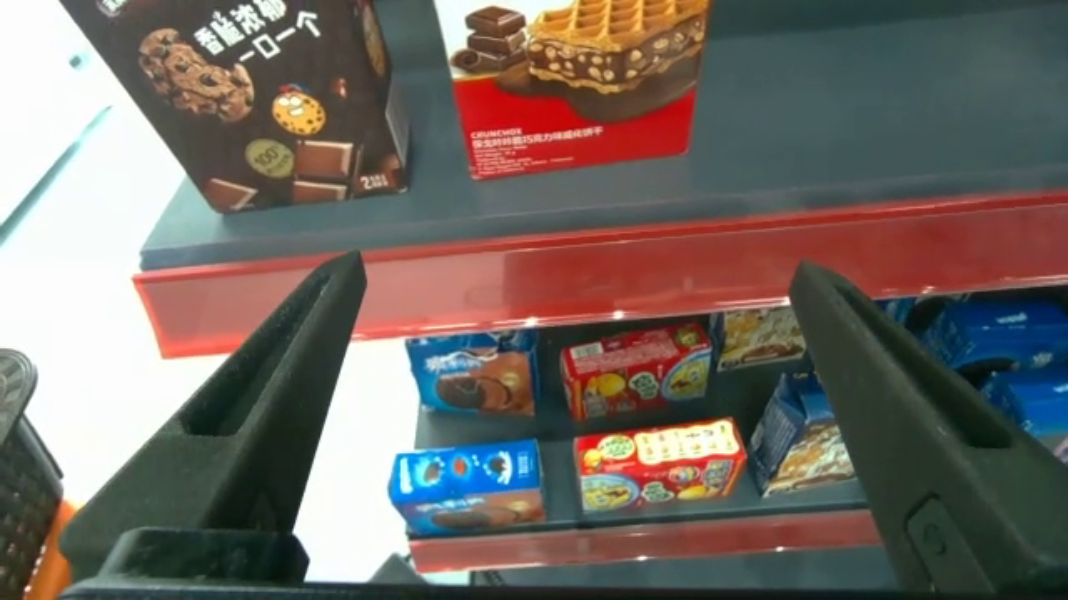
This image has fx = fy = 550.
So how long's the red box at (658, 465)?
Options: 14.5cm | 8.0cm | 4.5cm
14.5cm
